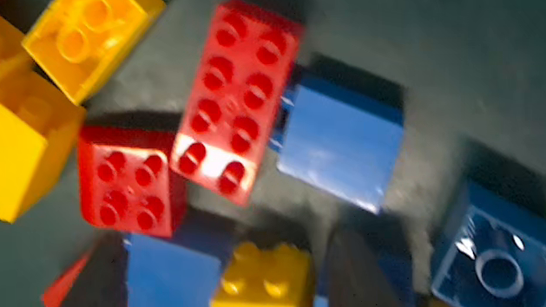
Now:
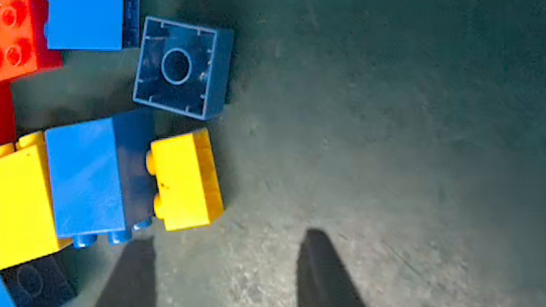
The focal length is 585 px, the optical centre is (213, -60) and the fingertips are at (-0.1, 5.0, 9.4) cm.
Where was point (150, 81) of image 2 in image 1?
[461, 279]
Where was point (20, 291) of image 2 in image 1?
out of view
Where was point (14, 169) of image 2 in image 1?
out of view
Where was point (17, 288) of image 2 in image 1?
out of view
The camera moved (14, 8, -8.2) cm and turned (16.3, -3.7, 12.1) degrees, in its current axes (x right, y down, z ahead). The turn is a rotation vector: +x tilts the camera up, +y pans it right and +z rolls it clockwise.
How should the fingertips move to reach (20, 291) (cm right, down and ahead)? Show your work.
Match in image 1: out of view, so can't triangulate
Depth by eye ≈ 24.0 cm
Right of the camera ≈ -7.9 cm
Down from the camera ≈ 13.6 cm
Offset = (right, down, depth) - fingertips = (-7.9, 13.6, 24.0) - (-0.1, 5.0, 9.4) = (-7.8, 8.6, 14.6) cm
Would closing now pinch that exact spot? no
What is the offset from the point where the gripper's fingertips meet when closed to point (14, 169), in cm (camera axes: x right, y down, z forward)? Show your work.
Match in image 1: out of view, so can't triangulate
Depth by eye ≈ 24.1 cm
Right of the camera ≈ -8.2 cm
Down from the camera ≈ 8.9 cm
Offset = (right, down, depth) - fingertips = (-8.2, 8.9, 24.1) - (-0.1, 5.0, 9.4) = (-8.1, 3.9, 14.7) cm
Would closing now pinch that exact spot? no
